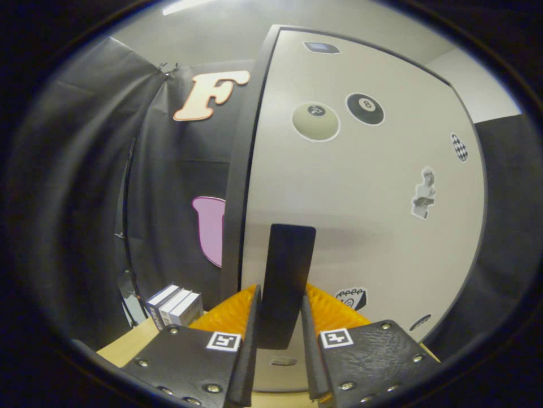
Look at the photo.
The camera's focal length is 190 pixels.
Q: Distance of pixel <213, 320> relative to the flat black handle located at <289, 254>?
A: 0.068 m
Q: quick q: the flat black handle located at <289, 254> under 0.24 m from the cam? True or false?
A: true
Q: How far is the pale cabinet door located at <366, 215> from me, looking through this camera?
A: 0.141 m
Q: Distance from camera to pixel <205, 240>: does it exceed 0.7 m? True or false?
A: false
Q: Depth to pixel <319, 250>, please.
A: 0.142 m
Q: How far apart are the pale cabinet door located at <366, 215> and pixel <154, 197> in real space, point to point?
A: 0.657 m
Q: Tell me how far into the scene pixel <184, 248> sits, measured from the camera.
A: 0.548 m
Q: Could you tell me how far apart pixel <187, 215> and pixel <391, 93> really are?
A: 0.613 m
